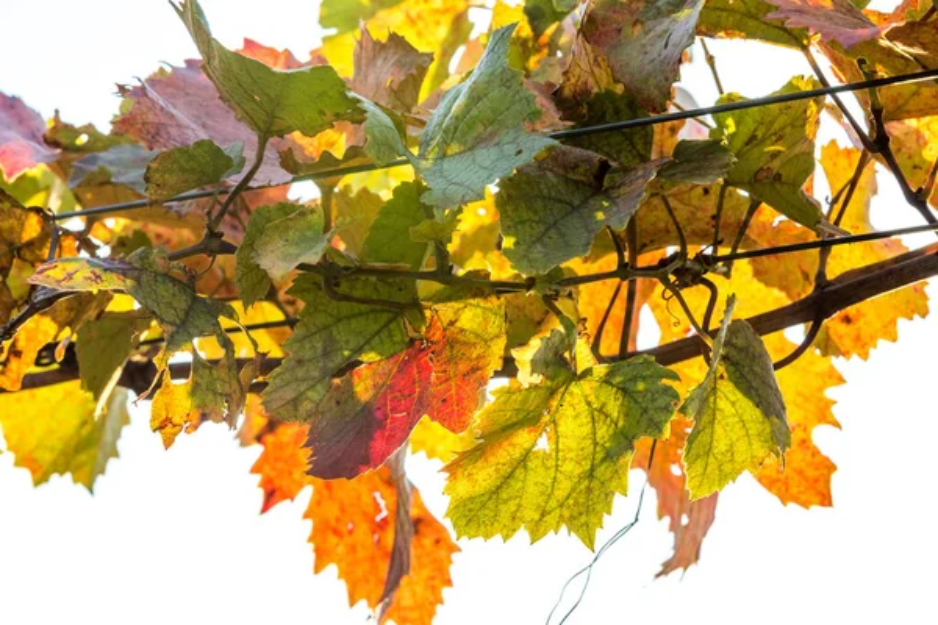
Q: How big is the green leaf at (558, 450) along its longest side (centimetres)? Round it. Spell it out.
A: twelve centimetres
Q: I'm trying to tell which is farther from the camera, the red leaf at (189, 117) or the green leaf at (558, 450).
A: the red leaf
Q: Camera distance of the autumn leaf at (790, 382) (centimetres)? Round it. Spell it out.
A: ninety-nine centimetres
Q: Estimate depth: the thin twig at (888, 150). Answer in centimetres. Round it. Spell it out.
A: eighty-three centimetres
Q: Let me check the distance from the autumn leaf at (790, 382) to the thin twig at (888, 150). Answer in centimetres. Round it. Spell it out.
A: twenty-one centimetres
